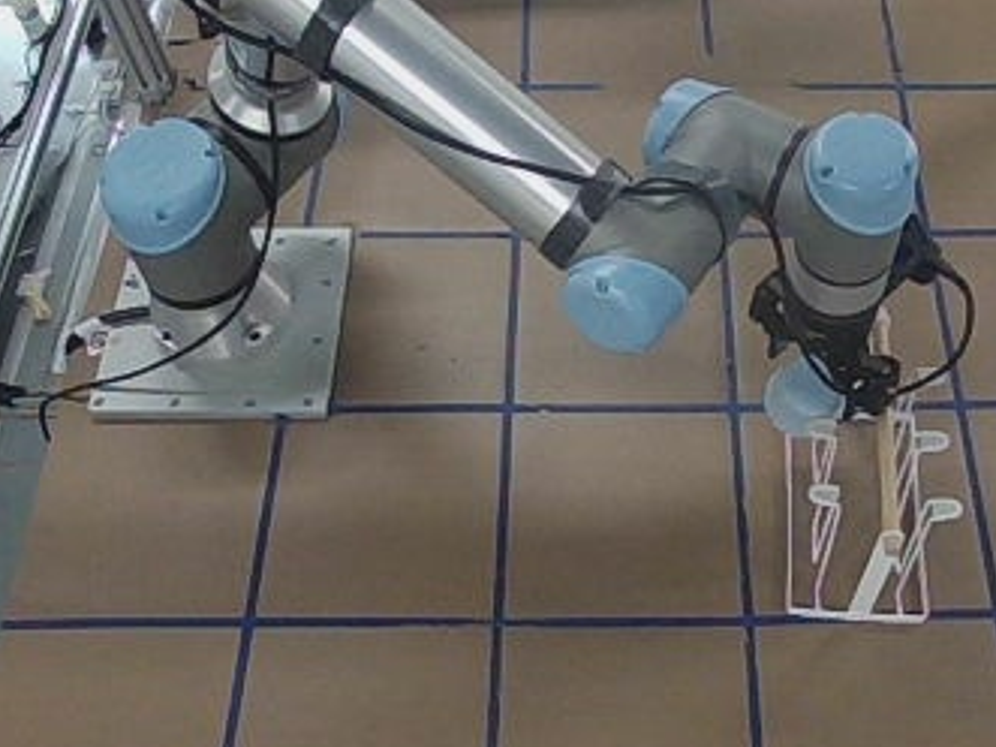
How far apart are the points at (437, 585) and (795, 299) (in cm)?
45.5
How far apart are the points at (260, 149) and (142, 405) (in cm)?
30.5
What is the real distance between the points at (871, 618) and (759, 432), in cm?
22.6
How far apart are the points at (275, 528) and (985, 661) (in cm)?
70.1
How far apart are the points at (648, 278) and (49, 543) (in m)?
0.729
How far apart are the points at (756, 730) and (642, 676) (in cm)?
11.5
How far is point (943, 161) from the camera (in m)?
1.342
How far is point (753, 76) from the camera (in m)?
1.428
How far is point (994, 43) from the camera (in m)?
1.453
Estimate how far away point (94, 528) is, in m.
1.113
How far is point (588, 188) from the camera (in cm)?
72.0
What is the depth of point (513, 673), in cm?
103.4
